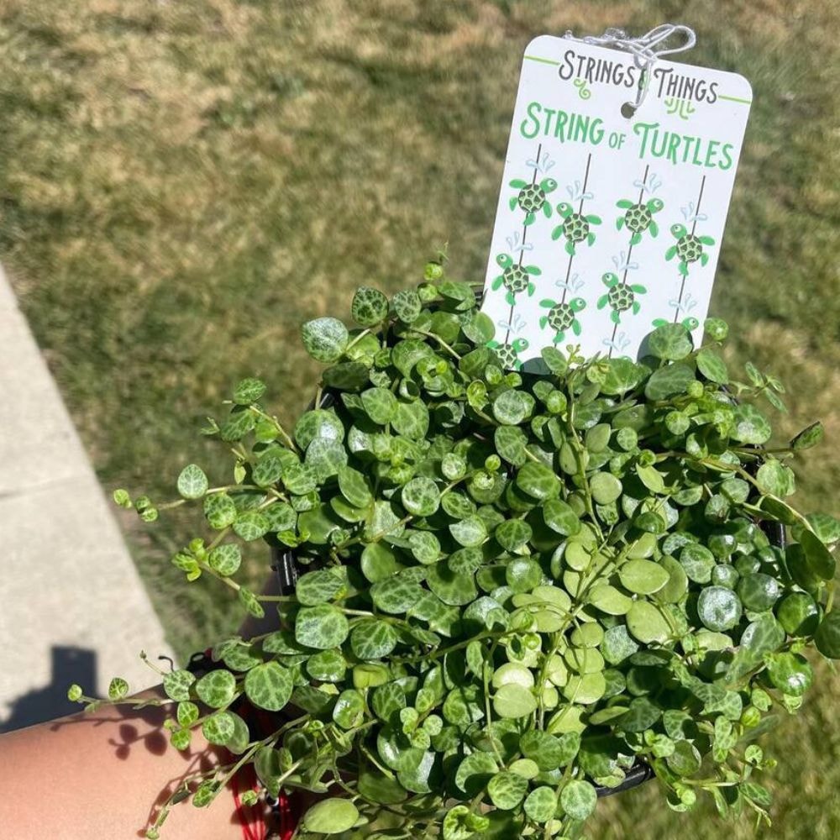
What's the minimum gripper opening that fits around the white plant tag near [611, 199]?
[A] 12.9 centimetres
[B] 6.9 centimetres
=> [B]
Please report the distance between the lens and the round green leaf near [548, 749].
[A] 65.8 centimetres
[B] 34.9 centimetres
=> [B]
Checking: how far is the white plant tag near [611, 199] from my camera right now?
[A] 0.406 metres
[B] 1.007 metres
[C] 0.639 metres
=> [A]
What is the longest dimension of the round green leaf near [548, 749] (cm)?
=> 1.5 centimetres.
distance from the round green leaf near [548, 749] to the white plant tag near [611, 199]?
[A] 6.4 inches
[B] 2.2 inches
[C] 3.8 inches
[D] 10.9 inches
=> [A]
